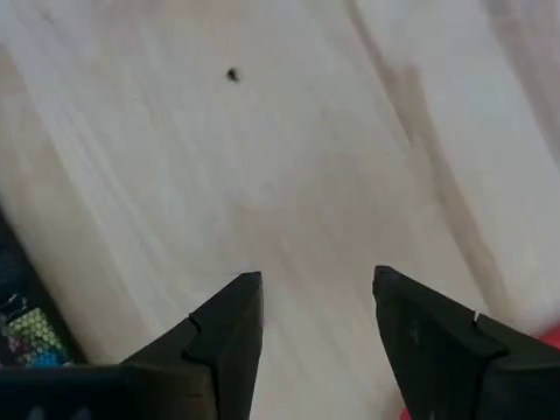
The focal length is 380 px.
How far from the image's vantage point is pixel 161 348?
0.063 meters

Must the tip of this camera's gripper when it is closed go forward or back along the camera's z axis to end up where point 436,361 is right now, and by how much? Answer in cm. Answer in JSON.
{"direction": "back", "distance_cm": 3.8}

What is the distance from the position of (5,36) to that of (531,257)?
251mm

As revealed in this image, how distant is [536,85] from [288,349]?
0.152 meters

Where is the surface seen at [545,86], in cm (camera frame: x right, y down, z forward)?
(10.7, -4.9, 15.0)

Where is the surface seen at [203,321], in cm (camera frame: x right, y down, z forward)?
(-1.5, 2.2, 7.3)

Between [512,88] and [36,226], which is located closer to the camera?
[512,88]

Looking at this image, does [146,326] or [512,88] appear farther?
[146,326]

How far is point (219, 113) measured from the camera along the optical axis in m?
0.164

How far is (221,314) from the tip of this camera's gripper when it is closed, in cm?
4.0

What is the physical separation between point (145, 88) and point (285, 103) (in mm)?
62

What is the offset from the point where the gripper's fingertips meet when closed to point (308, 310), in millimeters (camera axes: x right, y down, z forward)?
(2, 25, 59)

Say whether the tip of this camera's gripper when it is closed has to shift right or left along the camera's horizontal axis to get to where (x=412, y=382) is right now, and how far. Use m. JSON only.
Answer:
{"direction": "right", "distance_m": 0.019}

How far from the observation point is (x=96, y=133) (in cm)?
17.0

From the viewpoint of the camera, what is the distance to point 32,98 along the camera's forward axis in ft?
0.564

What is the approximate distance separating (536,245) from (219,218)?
135 millimetres

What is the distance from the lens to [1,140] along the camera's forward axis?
6.87 inches

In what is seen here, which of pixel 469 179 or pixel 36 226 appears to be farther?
pixel 36 226

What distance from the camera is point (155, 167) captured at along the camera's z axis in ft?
0.554

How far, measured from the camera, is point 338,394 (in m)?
0.170

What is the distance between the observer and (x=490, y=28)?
0.150 m

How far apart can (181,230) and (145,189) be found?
0.081ft

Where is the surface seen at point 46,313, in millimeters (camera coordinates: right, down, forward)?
(-107, 47, 171)

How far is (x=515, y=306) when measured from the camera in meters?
0.159

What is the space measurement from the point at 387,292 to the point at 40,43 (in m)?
0.181
